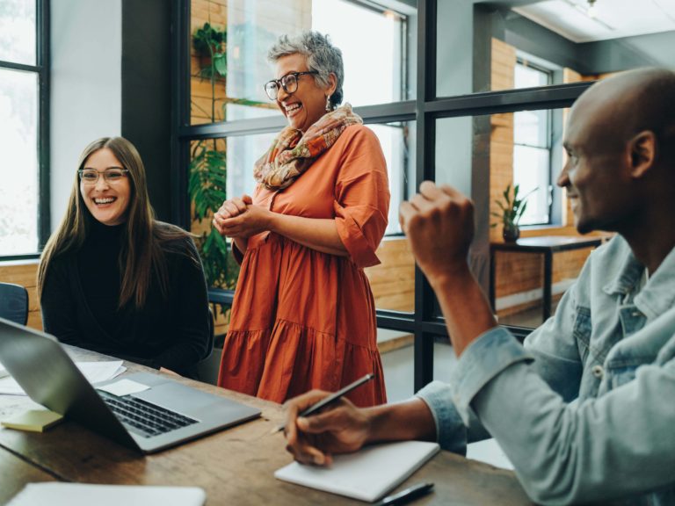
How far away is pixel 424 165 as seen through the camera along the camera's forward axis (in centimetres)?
267

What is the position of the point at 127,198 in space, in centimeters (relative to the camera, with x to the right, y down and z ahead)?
(-69, -18, 214)

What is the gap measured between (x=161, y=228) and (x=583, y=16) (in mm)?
1660

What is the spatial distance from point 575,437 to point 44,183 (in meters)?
3.82

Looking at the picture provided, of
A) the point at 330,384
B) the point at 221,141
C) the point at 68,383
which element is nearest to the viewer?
the point at 68,383

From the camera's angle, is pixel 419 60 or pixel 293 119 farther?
pixel 419 60

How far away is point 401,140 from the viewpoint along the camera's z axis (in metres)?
2.90

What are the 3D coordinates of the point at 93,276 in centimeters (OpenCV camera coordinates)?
(-77, 7, 207)

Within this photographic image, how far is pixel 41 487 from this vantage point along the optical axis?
2.95 feet

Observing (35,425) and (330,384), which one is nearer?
(35,425)

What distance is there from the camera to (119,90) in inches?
138

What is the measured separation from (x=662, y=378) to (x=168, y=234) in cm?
169

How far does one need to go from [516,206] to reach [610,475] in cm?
200

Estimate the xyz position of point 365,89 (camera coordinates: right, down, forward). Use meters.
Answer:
(0.12, -0.74, 2.98)

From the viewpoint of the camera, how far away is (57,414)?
46.6 inches

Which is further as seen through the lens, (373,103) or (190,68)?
(190,68)

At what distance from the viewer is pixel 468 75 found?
8.61 feet

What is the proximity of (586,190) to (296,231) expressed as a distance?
1.06 m

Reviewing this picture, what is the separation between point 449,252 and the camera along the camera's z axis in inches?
33.8

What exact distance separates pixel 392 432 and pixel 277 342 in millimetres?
902

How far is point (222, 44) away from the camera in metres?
3.70

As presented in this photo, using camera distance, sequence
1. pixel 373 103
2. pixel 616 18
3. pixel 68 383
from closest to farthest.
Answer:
pixel 68 383, pixel 616 18, pixel 373 103

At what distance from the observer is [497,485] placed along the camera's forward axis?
0.91 meters
